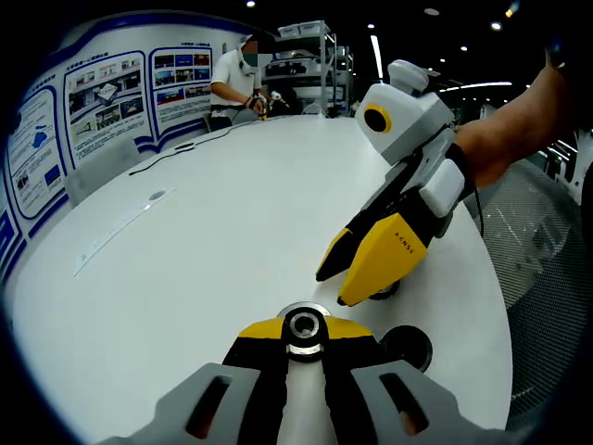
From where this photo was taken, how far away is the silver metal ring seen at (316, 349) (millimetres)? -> 107mm.
